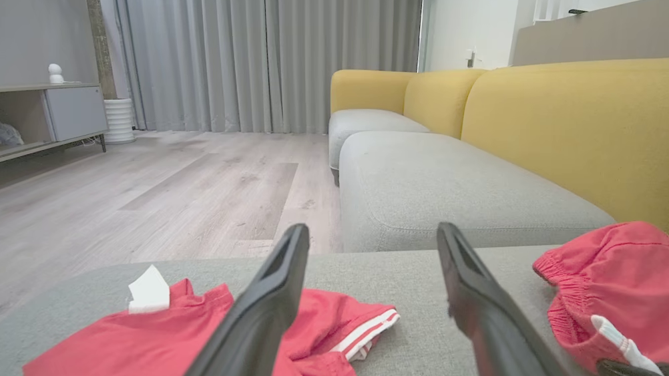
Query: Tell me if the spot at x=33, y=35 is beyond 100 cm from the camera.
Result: yes
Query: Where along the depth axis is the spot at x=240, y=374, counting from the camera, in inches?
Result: around 2.3 in
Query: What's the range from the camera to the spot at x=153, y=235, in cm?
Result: around 128.2 cm
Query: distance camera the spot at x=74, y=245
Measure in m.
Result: around 1.216 m
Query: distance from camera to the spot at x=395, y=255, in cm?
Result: around 41.7 cm
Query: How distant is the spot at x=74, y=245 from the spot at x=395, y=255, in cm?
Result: around 128.1 cm
